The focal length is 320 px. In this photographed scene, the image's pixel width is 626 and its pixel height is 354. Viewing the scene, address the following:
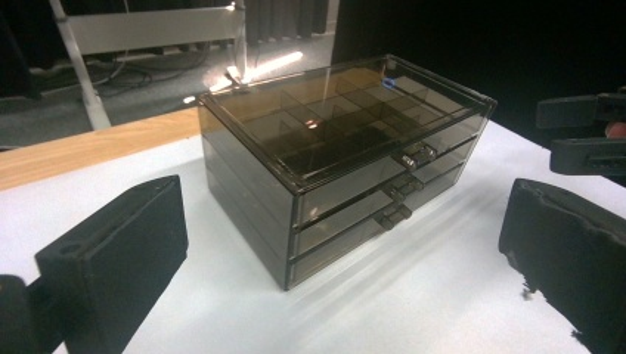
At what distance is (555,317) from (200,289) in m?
0.28

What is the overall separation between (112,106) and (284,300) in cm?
164.5

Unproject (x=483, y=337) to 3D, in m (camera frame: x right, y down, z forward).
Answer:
(0.125, 0.117, 0.233)

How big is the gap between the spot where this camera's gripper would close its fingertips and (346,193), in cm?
10.1

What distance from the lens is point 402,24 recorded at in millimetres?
1053

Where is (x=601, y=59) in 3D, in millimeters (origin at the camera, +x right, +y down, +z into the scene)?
(508, -208, 562)

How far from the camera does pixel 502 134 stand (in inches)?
18.25

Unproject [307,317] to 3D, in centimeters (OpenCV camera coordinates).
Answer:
(-0.4, 10.1, 22.9)

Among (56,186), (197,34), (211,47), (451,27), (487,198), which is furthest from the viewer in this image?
(211,47)

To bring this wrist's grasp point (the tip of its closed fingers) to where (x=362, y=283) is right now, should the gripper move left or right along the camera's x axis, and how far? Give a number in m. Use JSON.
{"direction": "right", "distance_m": 0.030}

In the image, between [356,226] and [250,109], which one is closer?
[356,226]

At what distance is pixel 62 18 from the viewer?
124.2 cm

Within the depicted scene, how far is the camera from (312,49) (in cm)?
235.8

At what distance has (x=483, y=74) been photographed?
0.77 metres

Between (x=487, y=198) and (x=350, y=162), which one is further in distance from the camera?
(x=487, y=198)

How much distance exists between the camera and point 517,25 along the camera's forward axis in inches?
26.90

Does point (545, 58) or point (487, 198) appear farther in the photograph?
point (545, 58)

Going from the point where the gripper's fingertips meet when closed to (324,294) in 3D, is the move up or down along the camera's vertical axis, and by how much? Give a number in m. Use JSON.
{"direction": "down", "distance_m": 0.082}

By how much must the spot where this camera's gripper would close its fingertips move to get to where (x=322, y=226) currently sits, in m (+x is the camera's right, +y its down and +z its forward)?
(-0.003, 0.026, 0.106)

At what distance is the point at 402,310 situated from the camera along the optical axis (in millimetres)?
242

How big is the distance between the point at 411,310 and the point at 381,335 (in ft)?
0.11

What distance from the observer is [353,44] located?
1.33 m

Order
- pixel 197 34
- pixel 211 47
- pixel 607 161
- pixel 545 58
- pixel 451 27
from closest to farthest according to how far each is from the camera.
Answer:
1. pixel 607 161
2. pixel 545 58
3. pixel 451 27
4. pixel 197 34
5. pixel 211 47

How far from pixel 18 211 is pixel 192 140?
0.541 feet

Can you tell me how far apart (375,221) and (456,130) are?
107mm

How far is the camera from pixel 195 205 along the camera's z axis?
296 mm

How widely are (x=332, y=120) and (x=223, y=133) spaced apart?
159 mm
